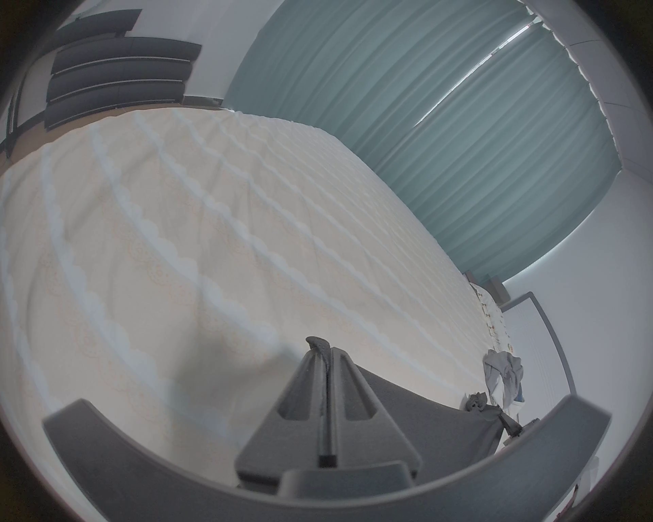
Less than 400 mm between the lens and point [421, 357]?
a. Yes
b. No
a
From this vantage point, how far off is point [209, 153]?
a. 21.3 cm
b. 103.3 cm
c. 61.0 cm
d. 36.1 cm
a
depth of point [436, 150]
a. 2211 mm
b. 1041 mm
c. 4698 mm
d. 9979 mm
b
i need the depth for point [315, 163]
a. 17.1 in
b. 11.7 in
a
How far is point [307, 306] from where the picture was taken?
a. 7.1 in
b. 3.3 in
a
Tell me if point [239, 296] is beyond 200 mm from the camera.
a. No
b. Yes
a
